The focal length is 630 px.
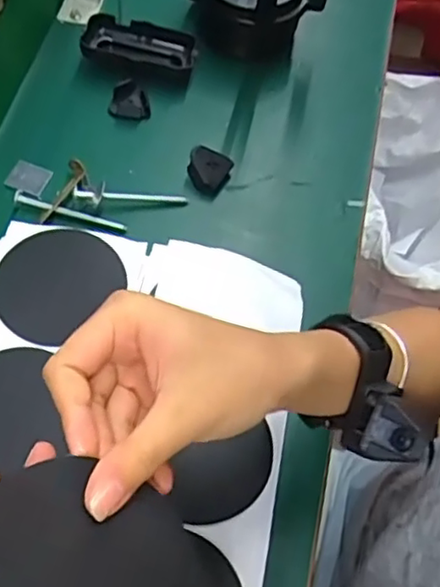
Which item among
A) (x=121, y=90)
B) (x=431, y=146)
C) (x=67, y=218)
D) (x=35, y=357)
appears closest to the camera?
(x=35, y=357)

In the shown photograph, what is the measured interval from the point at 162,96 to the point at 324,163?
167mm

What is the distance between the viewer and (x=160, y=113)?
23.76 inches

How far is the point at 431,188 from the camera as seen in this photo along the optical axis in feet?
3.315

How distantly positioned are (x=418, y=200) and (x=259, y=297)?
2.128 ft

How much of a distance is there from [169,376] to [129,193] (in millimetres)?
315

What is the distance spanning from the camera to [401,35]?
135.1cm

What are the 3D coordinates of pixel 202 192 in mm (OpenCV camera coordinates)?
(-17, -89, 567)

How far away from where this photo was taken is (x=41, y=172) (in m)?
0.558

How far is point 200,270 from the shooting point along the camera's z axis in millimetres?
468

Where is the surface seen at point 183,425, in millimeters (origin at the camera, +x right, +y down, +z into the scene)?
(-15, 54, 255)

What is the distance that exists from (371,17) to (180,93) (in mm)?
253

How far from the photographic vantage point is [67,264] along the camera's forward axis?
455 millimetres

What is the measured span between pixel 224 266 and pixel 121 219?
0.122m

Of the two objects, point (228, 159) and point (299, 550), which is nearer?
point (299, 550)

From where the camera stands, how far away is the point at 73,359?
0.256 meters

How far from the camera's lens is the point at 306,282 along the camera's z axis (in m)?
0.560

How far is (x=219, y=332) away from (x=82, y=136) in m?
0.358

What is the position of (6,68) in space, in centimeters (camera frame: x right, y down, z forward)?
(-23.5, -24.6, 68.2)

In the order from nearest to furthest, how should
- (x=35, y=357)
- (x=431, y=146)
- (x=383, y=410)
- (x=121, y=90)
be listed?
(x=383, y=410)
(x=35, y=357)
(x=121, y=90)
(x=431, y=146)

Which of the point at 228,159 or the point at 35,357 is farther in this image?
the point at 228,159

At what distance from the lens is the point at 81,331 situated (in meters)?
0.260

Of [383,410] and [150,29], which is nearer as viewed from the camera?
[383,410]
